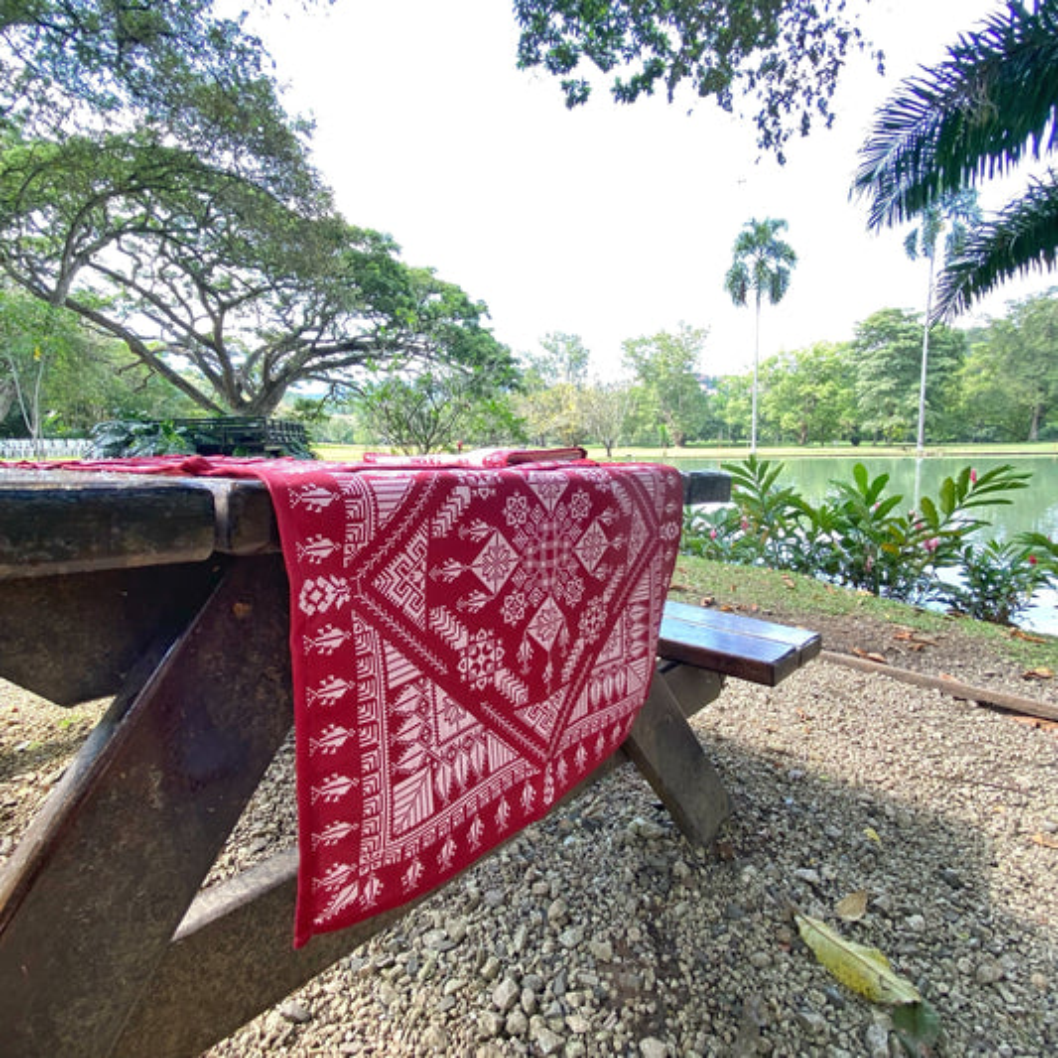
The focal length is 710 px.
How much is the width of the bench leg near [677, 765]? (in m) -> About 0.13 metres.
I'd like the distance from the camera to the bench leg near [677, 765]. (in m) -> About 1.52 metres.
